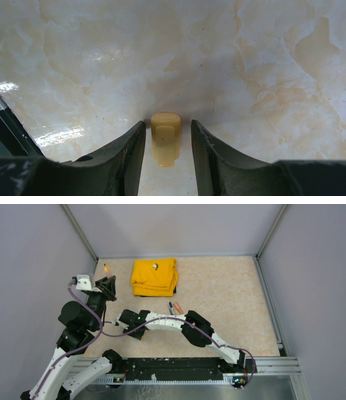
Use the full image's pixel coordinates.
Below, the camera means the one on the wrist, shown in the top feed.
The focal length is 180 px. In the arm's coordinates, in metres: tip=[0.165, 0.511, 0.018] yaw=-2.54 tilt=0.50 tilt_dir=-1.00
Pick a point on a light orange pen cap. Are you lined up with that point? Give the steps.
Light orange pen cap: pixel (165, 139)
Spot straight below the gripper: (168, 123)
Offset right in the picture ≈ -0.003 m
Offset up in the picture ≈ -0.006 m
Picture right, in the arm's axes = (cos(yaw), sin(yaw)) = (cos(-2.54), sin(-2.54)) = (-0.824, -0.566)
Picture up, in the arm's axes = (-sin(yaw), cos(yaw)) = (0.566, -0.824)
Move = offset right × picture right + offset up × picture up = -0.003 × (-0.824, -0.566) + (-0.006) × (0.566, -0.824) = (-0.001, 0.007) m
New position = tip + move = (0.165, 0.511) + (-0.001, 0.007) = (0.164, 0.518) m
Length of the move = √((-0.001)² + 0.007²) = 0.007 m
Lined up (within 0.02 m)? 0.007 < 0.02, so yes
